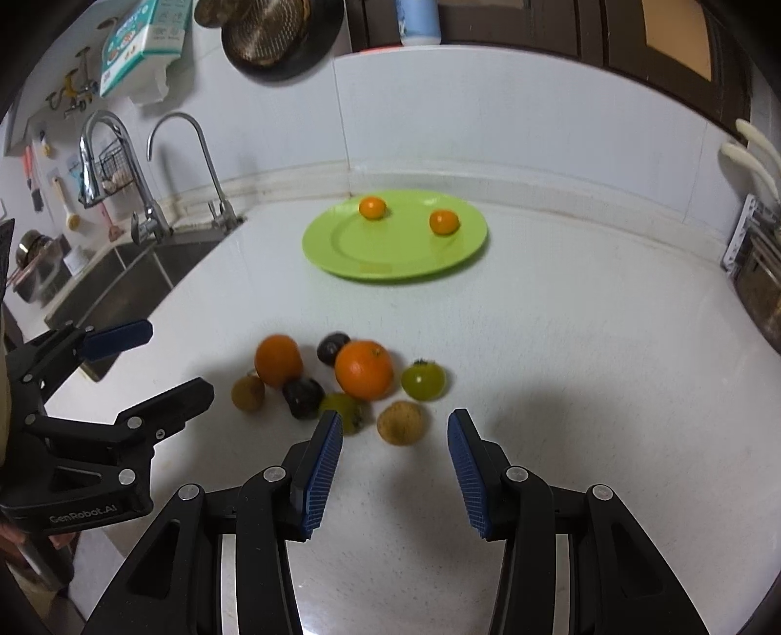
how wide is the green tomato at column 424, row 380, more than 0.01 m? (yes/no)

Yes

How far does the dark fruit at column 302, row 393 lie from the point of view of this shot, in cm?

The depth is 18.6 cm.

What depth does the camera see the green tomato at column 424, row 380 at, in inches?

Approximately 7.3 in.

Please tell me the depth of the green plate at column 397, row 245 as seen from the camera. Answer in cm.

That's 32.9 cm.

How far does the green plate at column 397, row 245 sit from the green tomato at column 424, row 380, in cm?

Around 19.3 cm.

